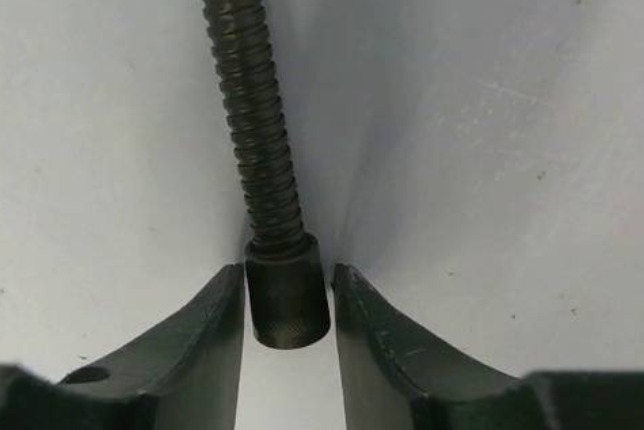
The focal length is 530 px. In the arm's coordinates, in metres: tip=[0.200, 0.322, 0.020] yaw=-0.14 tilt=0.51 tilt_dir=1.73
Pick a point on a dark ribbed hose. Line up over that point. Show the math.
Dark ribbed hose: pixel (282, 259)
Where the gripper would land: (289, 276)
Gap right in the picture ≈ -0.001 m
Gap up in the picture ≈ 0.011 m
Picture right, in the arm's axes = (cos(yaw), sin(yaw)) = (cos(-0.14), sin(-0.14)) = (0.990, -0.140)
Picture up, in the arm's axes = (-sin(yaw), cos(yaw)) = (0.140, 0.990)
Move = gap right × picture right + gap up × picture up = -0.001 × (0.990, -0.140) + 0.011 × (0.140, 0.990) = (0.001, 0.011) m
Goal = tip + move = (0.200, 0.322) + (0.001, 0.011) = (0.201, 0.333) m
Length of the move = √(0.001² + 0.011²) = 0.011 m
Already lined up (within 0.02 m)? 0.011 < 0.02, so yes
